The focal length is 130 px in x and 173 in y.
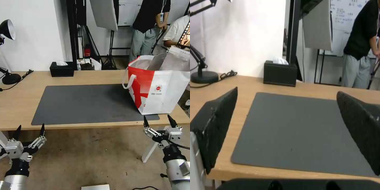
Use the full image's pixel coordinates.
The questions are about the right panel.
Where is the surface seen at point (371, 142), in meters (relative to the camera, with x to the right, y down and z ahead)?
(0.056, 0.023, 0.086)

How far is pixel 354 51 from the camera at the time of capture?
2064mm

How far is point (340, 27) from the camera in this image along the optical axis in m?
2.737

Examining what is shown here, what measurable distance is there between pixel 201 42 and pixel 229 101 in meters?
0.883

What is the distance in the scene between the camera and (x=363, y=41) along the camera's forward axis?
2029 mm

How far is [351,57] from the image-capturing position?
2.089m

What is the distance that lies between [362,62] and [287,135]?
221.0 centimetres

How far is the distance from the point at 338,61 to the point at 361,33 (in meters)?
0.988

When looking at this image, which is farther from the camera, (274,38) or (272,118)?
(274,38)

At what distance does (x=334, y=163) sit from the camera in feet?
1.042

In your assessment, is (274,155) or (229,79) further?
(229,79)

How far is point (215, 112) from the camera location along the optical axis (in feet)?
0.282

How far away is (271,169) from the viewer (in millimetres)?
286

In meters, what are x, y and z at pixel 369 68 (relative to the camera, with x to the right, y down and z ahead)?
(1.377, -0.327, 2.182)

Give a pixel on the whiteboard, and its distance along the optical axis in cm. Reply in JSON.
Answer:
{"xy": [344, 18], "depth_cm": 269.2}

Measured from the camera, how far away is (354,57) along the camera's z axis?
2087 millimetres

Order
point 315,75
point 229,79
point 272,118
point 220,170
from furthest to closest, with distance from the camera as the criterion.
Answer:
1. point 315,75
2. point 229,79
3. point 272,118
4. point 220,170

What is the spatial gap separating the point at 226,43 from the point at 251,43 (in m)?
0.170
